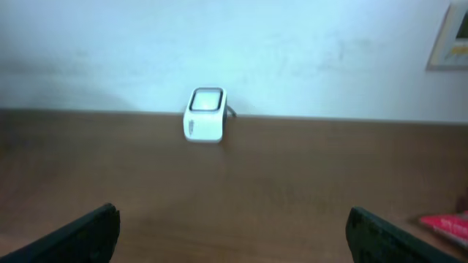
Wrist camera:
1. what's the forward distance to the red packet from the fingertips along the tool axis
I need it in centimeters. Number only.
14.7
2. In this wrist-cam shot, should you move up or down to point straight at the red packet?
down
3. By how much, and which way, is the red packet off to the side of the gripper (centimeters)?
26.8 right
